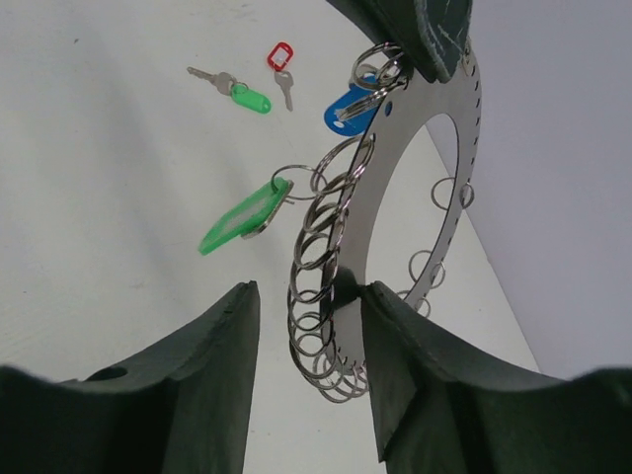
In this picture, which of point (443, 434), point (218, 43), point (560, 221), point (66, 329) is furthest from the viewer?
point (560, 221)

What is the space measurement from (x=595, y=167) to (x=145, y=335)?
51.2 cm

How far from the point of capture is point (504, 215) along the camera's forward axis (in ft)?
1.966

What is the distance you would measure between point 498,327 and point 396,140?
56.8 cm

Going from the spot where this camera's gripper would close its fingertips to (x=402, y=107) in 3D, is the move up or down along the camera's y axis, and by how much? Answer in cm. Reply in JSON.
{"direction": "up", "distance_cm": 5.9}

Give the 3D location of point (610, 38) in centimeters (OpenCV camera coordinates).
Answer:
(30.6, -20.7, 44.3)

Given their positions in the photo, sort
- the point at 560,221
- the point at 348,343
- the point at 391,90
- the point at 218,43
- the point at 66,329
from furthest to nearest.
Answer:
the point at 560,221 > the point at 218,43 > the point at 66,329 > the point at 348,343 > the point at 391,90

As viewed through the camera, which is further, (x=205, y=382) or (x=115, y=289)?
(x=115, y=289)

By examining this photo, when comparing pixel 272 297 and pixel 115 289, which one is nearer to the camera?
pixel 115 289

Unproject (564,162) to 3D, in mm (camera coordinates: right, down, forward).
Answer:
(301, -90, 517)

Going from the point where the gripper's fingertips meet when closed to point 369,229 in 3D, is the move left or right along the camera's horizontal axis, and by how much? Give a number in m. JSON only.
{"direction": "right", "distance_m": 0.020}

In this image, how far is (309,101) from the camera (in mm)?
522

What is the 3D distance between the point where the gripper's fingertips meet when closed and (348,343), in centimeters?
2.3

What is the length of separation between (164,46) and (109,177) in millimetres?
155

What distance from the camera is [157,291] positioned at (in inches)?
14.34

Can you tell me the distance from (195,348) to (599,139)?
0.539 meters

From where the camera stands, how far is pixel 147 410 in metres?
0.053

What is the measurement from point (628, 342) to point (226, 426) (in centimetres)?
60.2

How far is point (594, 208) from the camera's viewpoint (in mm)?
508

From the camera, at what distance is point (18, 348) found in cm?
30.0

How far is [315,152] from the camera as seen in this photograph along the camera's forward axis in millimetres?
506

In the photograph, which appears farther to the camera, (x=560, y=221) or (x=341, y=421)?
(x=560, y=221)

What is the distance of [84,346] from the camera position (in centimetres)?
32.3

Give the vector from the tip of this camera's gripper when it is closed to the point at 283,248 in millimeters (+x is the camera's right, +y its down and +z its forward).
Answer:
(-31, -7, 298)

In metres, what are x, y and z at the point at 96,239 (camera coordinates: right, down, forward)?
(-0.181, 0.002, 0.347)

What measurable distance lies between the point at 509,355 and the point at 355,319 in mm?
559

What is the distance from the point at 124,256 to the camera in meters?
0.356
